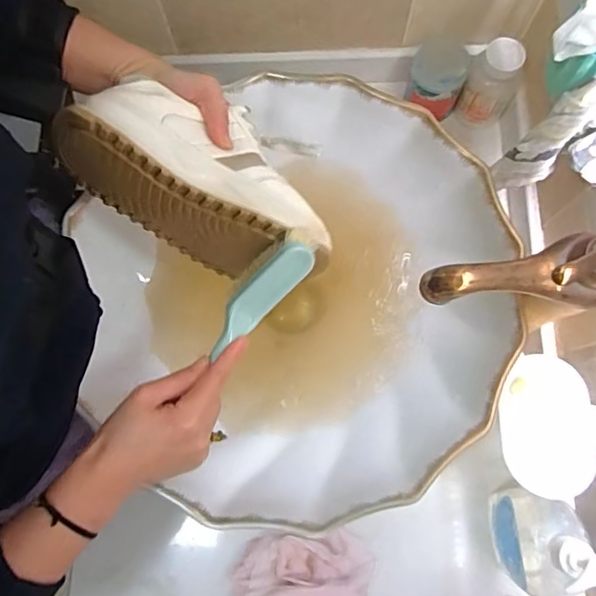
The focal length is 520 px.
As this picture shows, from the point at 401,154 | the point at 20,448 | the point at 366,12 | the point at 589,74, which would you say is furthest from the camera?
the point at 366,12

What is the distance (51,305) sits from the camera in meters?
0.441

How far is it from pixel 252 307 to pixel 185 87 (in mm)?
198

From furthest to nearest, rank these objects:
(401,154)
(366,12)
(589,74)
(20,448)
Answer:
(366,12) > (401,154) > (589,74) > (20,448)

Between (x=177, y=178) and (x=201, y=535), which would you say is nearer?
(x=177, y=178)

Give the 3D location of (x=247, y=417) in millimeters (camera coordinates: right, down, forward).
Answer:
(-53, 126, 544)

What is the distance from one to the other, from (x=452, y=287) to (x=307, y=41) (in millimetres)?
442

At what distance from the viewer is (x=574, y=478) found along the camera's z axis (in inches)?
19.24

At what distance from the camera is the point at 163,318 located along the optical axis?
60.2 cm

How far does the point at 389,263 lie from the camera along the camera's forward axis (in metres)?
0.587

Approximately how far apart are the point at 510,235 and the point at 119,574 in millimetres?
552

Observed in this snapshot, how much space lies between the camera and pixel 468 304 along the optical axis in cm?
53.4

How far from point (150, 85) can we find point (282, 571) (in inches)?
19.95

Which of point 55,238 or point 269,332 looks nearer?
point 55,238

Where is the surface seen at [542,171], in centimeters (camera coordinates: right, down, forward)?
(24.1, -12.4, 50.8)

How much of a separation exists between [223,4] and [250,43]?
0.222ft

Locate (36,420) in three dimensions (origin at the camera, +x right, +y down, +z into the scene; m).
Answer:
(-0.205, 0.097, 0.405)

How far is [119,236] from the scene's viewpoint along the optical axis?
548mm

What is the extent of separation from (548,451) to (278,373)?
0.918ft

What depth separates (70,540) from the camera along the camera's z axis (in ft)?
1.193

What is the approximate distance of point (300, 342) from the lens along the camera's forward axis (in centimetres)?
58.3

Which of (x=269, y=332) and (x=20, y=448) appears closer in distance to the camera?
(x=20, y=448)

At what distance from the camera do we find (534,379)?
1.681ft
